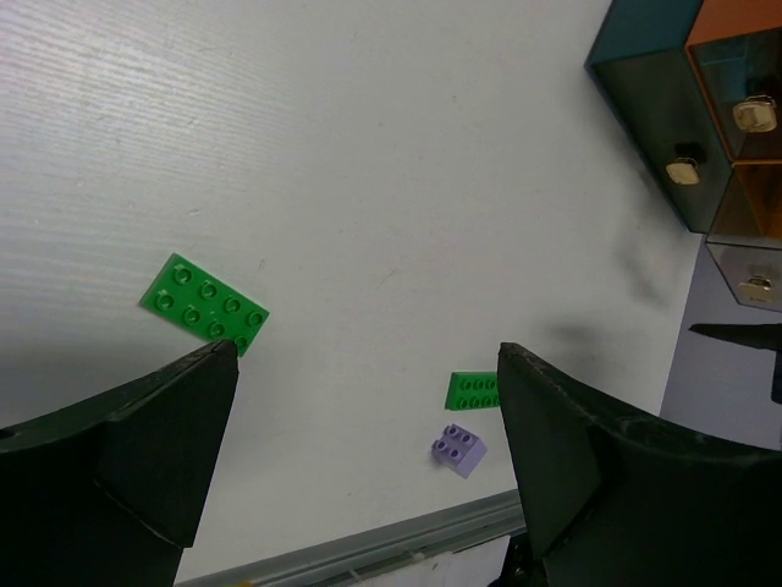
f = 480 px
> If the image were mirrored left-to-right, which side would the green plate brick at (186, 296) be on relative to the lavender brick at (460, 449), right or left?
right
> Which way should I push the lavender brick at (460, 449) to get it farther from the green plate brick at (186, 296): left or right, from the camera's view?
right
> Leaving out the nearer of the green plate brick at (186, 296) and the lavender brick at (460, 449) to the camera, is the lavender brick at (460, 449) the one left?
yes
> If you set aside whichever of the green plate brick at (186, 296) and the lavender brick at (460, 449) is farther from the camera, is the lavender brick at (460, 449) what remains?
no
